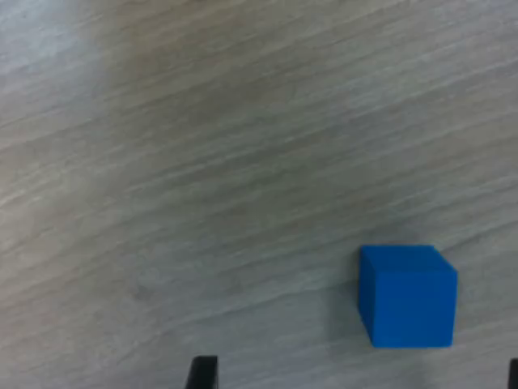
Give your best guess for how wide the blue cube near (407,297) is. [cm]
3.3 cm
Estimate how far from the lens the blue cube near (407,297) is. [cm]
15.5 cm
